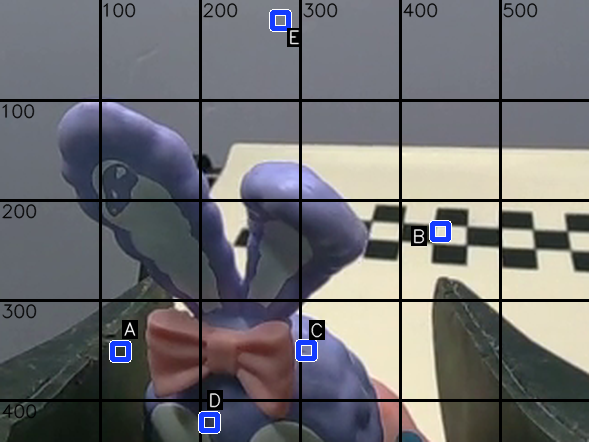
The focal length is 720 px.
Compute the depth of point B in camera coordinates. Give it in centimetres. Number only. 26.7
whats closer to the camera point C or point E point C
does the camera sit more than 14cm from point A no
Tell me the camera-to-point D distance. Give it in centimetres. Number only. 9.8
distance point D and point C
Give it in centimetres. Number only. 1.6
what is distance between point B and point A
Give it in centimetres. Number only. 17.7
